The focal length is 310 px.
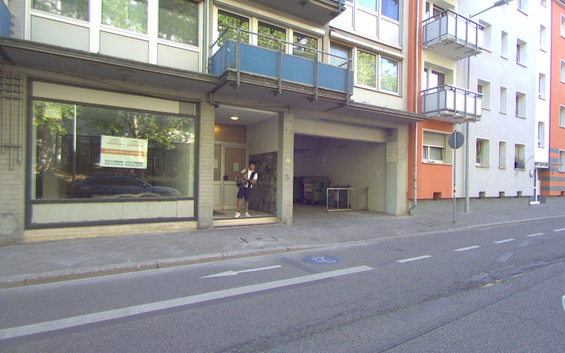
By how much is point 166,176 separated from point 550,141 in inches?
890

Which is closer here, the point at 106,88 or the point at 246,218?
the point at 106,88

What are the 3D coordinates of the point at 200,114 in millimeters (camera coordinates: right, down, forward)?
(-2194, -1580, 8099)

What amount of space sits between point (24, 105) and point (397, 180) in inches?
459

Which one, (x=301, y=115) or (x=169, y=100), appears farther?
(x=301, y=115)

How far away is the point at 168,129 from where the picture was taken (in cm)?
1072

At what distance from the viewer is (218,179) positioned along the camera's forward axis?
1100 centimetres

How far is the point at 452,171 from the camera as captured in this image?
13.8 m

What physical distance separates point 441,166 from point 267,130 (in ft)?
26.8

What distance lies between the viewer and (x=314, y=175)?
1510 cm

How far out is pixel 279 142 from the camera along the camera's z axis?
9501 millimetres

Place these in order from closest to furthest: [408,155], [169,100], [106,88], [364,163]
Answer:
1. [106,88]
2. [169,100]
3. [408,155]
4. [364,163]

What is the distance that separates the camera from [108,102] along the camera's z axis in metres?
7.14

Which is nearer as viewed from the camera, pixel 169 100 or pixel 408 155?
pixel 169 100

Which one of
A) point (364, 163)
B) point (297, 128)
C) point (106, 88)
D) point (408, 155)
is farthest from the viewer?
point (364, 163)

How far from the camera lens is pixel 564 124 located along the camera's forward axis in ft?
66.3

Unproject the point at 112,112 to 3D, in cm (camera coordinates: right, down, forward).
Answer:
(-433, -157, 773)

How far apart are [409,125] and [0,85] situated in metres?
12.4

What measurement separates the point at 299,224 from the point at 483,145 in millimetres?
11804

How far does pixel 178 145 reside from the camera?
959 cm

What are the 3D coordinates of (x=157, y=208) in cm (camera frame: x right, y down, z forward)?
(-317, 79, 771)

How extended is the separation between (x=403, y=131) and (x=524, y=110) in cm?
1032

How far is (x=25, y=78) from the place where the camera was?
6.33 m
